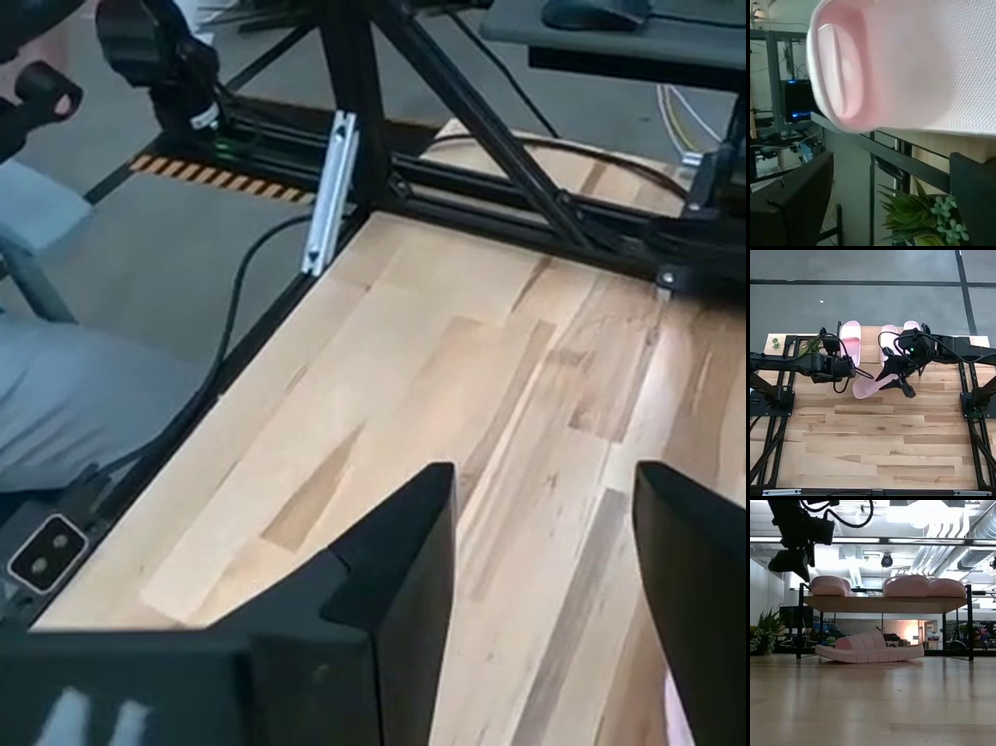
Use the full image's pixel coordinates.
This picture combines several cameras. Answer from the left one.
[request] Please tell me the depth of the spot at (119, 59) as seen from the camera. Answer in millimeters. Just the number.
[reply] 719
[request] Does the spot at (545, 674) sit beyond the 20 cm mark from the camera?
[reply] yes
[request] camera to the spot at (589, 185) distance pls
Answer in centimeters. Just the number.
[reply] 69.1
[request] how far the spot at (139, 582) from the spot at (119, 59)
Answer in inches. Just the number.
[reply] 20.5
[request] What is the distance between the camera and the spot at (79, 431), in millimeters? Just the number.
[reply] 777
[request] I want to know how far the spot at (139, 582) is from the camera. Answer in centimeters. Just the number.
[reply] 48.9
